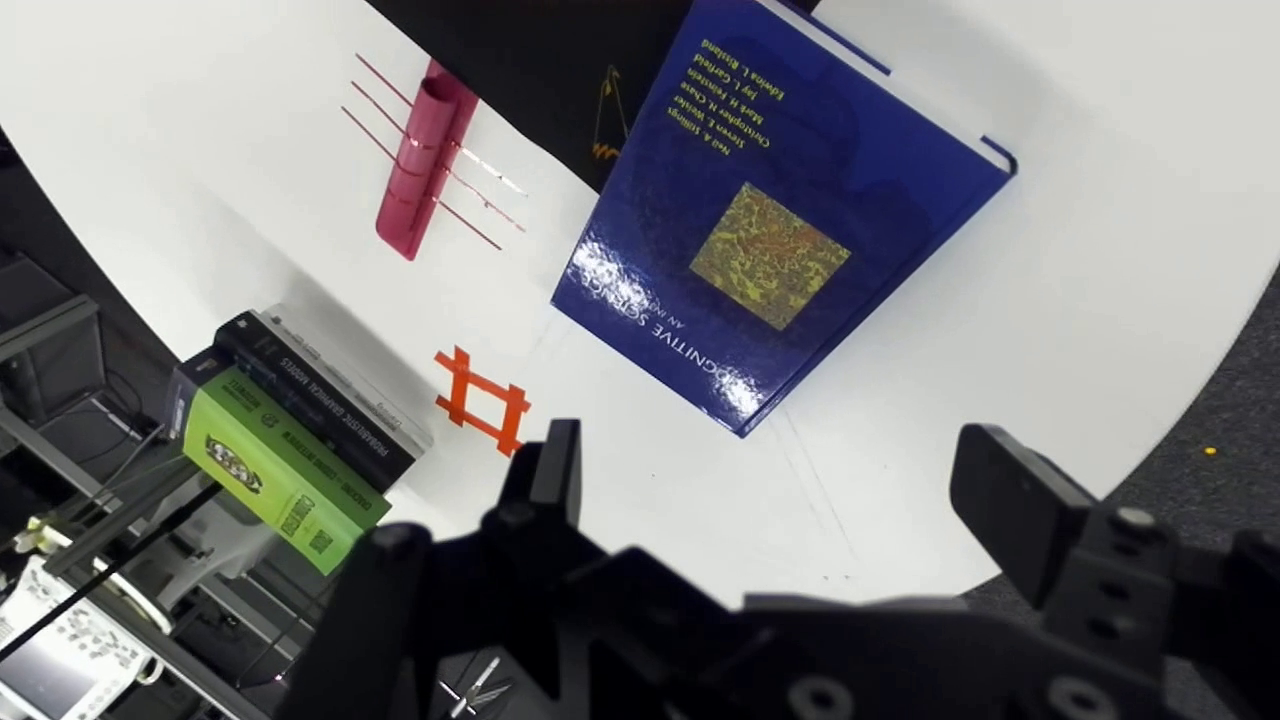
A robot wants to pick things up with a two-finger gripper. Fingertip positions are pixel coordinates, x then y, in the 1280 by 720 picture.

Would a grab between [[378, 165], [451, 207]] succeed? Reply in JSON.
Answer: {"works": true}

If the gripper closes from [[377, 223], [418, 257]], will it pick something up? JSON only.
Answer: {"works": false, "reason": "off_balance"}

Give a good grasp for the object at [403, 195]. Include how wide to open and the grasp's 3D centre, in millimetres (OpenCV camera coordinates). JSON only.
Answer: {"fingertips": [[388, 139], [451, 200]], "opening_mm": 68, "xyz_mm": [-168, -152, 550]}

